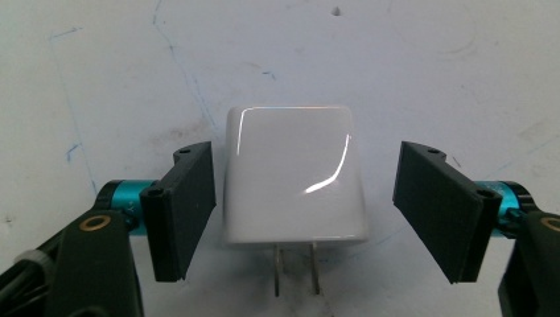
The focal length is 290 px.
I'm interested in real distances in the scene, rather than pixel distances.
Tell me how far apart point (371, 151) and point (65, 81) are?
5.88 inches

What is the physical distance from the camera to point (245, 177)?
0.333 ft

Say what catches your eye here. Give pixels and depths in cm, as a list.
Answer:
- white plug adapter [293,175]: 10.2 cm

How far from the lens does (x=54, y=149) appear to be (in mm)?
124

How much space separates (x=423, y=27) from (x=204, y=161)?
0.481 ft

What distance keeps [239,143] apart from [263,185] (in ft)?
0.06

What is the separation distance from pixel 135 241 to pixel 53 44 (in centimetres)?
12.0

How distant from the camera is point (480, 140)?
134mm

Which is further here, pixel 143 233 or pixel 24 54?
pixel 24 54

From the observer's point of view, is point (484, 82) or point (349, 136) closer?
point (349, 136)

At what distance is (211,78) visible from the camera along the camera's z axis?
14.1cm

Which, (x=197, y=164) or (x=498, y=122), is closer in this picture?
(x=197, y=164)

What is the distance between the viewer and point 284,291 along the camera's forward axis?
10.7 centimetres

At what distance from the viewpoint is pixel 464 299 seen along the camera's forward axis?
4.27 inches

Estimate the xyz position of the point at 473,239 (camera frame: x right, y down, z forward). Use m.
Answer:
(0.045, 0.019, 0.066)

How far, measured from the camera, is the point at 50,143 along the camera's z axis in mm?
125

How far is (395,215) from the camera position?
119mm

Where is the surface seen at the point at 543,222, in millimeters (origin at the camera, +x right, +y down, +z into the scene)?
(58, 14, 63)
